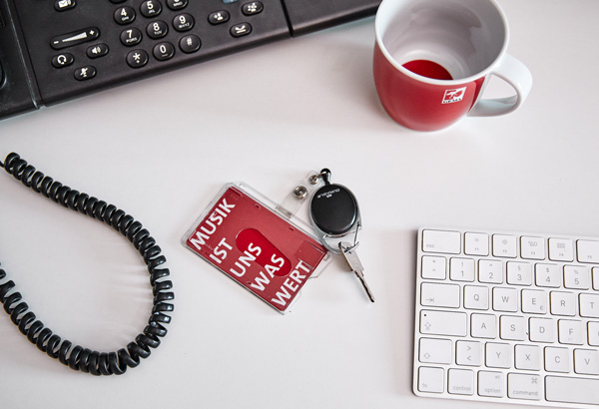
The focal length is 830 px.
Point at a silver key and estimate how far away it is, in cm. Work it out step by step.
Location: (354, 264)
Opposite edges: (342, 241), (373, 301)
Span in pixels = √((373 − 342)² + (301 − 241)²) = 68 px
True span ≈ 4.5 cm
Distance from the camera = focal length × true span / span in pixels = 830 × 4.5 / 68 = 54.9 cm
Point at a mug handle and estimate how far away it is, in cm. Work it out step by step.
Location: (512, 79)
Opposite edges: (486, 116), (524, 65)
Span in pixels = √((524 − 486)² + (116 − 65)²) = 64 px
True span ≈ 4.0 cm
Distance from the camera = focal length × true span / span in pixels = 830 × 4.0 / 64 = 51.9 cm
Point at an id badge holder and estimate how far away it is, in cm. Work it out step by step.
Location: (259, 243)
Opposite edges: (205, 210), (314, 276)
Span in pixels = √((314 − 205)² + (276 − 210)²) = 127 px
True span ≈ 8.7 cm
Distance from the camera = focal length × true span / span in pixels = 830 × 8.7 / 127 = 56.9 cm
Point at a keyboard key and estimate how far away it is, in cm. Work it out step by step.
Location: (443, 323)
Opposite edges: (420, 321), (465, 325)
Span in pixels = √((465 − 420)² + (325 − 321)²) = 45 px
True span ≈ 2.9 cm
Distance from the camera = focal length × true span / span in pixels = 830 × 2.9 / 45 = 53.5 cm
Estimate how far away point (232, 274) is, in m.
0.559
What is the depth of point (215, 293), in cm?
55.7
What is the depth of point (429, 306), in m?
0.544
